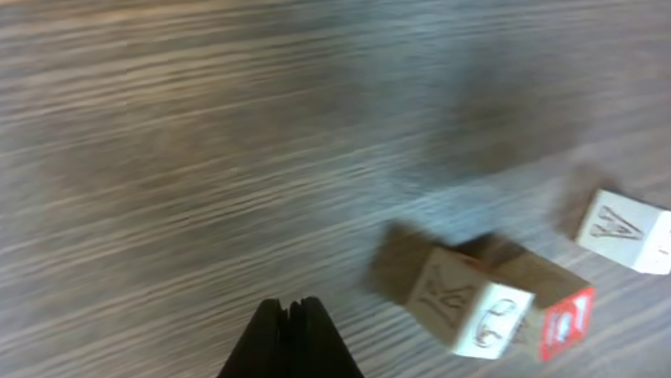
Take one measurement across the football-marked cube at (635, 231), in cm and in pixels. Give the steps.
True size ≈ 3.1 cm
Edge pixels: (624, 265), (644, 204)
Size in pixels = √((644 - 624)² + (265 - 204)²) = 64 px
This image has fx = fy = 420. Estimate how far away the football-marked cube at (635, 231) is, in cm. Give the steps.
Depth = focal length × true size / size in pixels = 420 × 3.1 / 64 = 20.3 cm
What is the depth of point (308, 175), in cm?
13.5
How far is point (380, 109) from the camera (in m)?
0.139
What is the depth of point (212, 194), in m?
0.123
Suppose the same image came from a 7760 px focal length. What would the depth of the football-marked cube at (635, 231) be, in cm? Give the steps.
Depth = focal length × true size / size in pixels = 7760 × 3.1 / 64 = 375.9 cm
